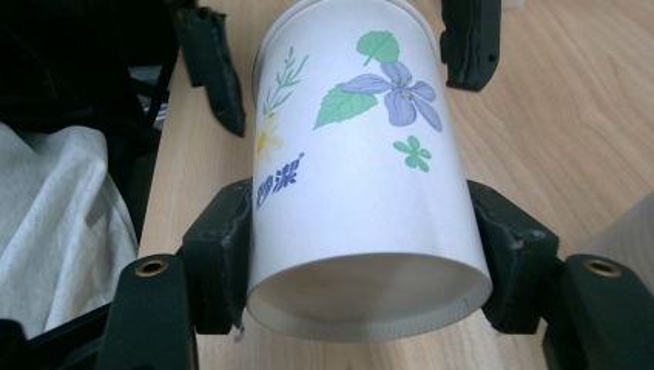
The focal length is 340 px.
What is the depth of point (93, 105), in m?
0.331
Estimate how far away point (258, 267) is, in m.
0.066
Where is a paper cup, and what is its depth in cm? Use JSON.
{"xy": [369, 272], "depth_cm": 6.1}
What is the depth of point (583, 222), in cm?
18.2
